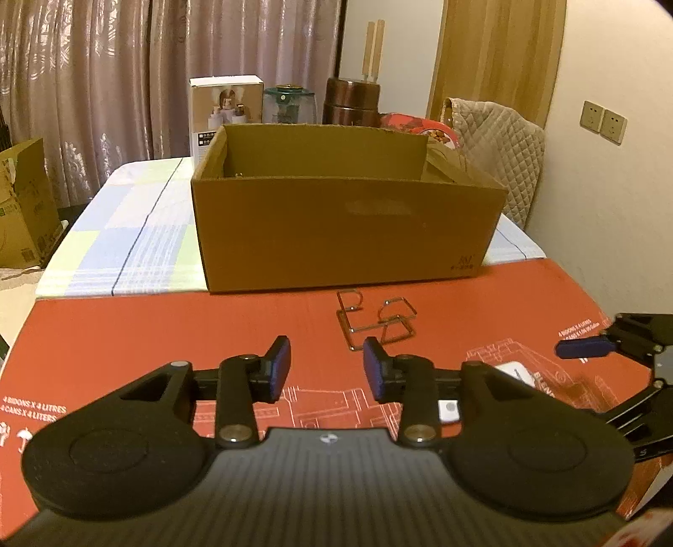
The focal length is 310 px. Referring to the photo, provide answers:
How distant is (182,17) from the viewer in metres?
0.916

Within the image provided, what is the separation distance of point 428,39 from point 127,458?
925 millimetres

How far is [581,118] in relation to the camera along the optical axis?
0.675 m

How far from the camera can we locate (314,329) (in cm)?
30.7

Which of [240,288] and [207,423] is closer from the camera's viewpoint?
[207,423]

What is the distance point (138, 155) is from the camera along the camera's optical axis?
4.139 ft

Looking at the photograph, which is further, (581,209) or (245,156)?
(581,209)

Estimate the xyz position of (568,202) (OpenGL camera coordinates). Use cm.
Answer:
(78.7, 21.6, -80.5)

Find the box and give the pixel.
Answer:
[345,227]

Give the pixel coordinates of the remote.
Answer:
(450, 410)

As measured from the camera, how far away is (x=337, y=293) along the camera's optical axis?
35.1cm

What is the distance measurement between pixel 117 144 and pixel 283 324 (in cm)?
148.7

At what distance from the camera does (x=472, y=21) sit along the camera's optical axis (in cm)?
56.7

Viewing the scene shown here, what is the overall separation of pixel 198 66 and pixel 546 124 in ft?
4.582

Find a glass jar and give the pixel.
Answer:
(289, 105)

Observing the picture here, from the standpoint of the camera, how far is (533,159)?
2.647ft

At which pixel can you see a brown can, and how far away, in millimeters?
(351, 103), 545 millimeters

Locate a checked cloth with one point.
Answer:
(126, 236)

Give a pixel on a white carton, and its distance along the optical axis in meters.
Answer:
[225, 110], 0.492 meters

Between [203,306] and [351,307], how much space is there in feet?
0.518

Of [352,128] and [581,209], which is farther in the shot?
[581,209]

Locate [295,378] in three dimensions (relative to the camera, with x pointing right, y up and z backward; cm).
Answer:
(-3.0, -9.5, -25.9)

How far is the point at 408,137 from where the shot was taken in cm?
47.1
